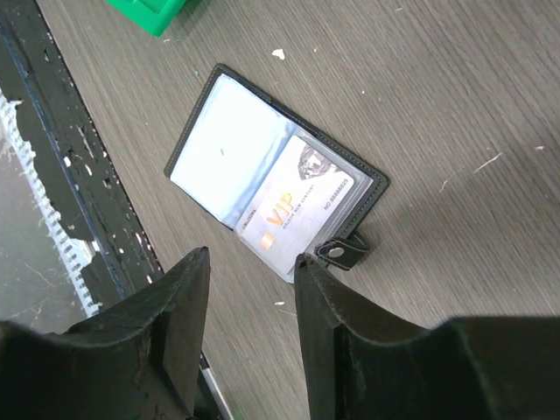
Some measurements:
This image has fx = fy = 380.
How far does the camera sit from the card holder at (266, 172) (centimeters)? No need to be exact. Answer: 27 cm
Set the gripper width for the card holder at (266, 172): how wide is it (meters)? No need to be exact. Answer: 0.10 m
